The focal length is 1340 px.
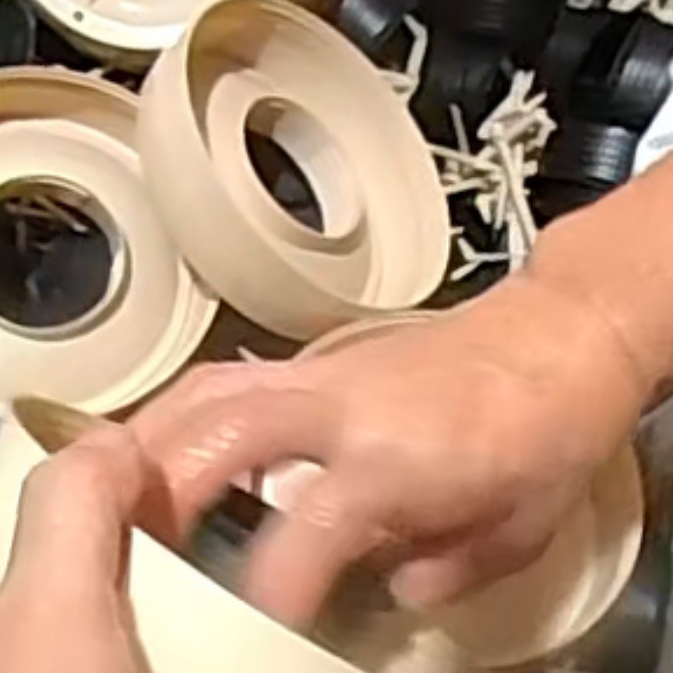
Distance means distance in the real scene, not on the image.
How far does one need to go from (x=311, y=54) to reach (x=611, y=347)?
1.091 ft

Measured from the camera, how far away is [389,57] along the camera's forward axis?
2.442ft

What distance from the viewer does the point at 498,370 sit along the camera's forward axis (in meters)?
0.36

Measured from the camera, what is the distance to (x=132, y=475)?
0.29 meters

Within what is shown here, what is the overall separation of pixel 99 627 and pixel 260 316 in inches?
12.65

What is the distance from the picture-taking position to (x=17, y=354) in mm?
584

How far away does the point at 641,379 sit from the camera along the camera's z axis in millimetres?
362

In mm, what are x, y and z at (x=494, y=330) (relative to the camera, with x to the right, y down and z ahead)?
(42, -1, 370)

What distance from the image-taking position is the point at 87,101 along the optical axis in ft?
2.01

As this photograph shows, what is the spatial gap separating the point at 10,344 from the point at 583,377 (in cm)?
30.5

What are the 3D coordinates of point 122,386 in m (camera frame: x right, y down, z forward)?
(-0.096, 0.022, 0.596)

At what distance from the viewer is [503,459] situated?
1.140ft

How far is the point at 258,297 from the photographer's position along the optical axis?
57.0cm

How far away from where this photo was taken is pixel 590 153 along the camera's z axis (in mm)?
694

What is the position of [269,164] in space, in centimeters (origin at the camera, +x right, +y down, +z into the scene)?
(-3.4, -8.6, 68.7)
